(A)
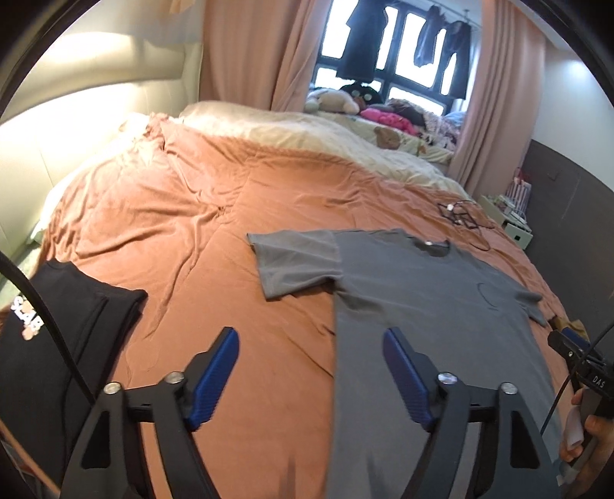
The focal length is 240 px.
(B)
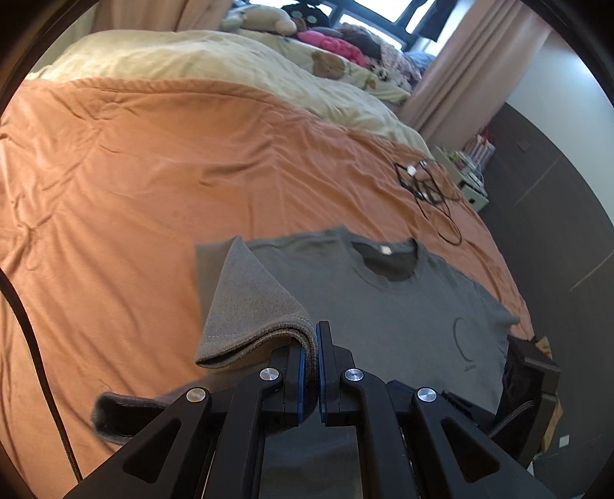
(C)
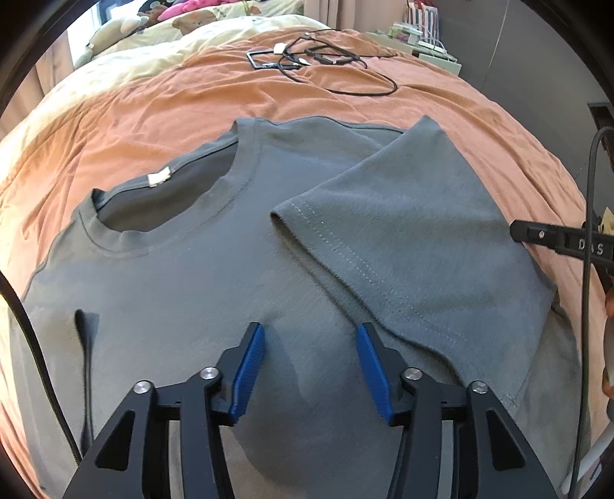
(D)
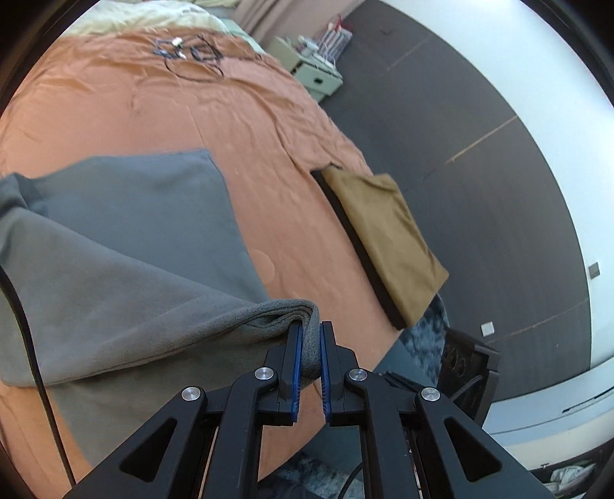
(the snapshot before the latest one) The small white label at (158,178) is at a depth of 0.17 m.
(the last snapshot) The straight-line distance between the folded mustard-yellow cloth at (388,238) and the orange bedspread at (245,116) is 0.38 m.
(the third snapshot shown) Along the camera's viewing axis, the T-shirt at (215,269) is 0.13 m out.
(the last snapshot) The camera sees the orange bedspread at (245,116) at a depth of 0.40 m.
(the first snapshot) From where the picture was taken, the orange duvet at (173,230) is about 0.45 m away.
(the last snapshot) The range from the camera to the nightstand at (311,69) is 1.01 m.
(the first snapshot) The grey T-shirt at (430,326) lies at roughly 0.36 m from the camera.
